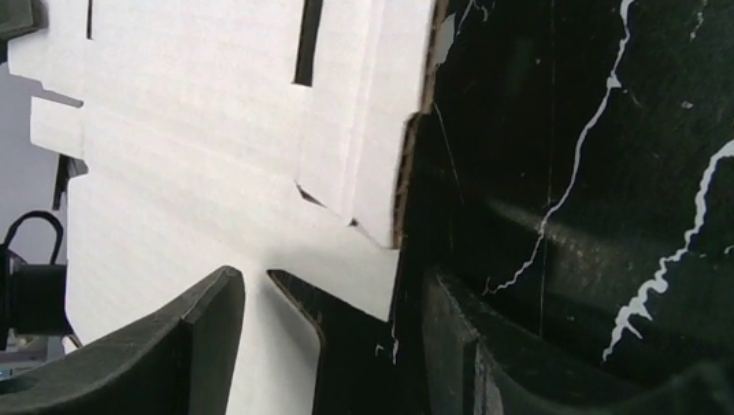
Input: Guess how far pixel [245, 15] is from the lens.
Output: Approx. 15 centimeters
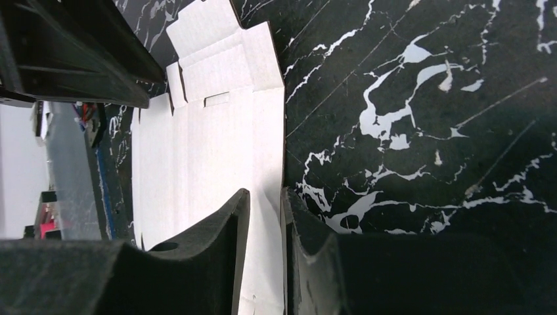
Input: Guess how far pixel [90, 147] is from the lens.
Output: Approx. 46 centimeters
